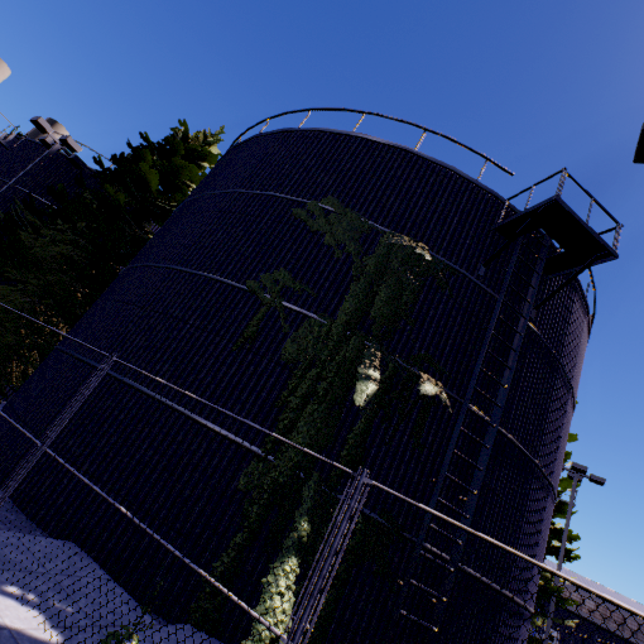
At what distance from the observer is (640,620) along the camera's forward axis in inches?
1739

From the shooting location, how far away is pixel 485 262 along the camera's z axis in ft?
34.9

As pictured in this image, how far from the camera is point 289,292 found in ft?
32.0

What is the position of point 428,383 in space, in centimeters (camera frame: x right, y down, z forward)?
(238, 133, 901)

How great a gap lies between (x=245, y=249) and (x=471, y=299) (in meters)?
6.05

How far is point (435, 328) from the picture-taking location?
32.1 ft

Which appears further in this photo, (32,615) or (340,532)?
(32,615)

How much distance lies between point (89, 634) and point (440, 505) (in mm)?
6375

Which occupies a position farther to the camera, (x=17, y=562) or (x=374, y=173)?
(x=374, y=173)

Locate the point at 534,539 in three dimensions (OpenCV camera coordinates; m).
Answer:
(5.58, 5.64, 10.80)

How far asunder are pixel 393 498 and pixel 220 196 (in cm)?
975

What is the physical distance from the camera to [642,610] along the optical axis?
158 ft

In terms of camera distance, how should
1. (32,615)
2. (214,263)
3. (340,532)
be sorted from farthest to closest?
(214,263) > (32,615) > (340,532)

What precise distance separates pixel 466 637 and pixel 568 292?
9634 mm

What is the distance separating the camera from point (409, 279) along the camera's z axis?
390 inches

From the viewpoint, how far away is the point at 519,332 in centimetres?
1023

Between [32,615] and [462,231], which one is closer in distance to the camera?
[32,615]

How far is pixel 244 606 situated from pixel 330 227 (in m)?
8.20

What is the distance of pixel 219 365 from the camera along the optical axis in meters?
9.05

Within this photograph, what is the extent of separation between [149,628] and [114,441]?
368 centimetres

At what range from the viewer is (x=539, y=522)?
11029 mm

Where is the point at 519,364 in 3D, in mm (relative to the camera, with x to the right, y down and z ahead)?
(5252, 1086, 10642)

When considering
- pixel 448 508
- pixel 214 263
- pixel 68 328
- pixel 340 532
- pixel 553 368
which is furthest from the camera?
pixel 68 328
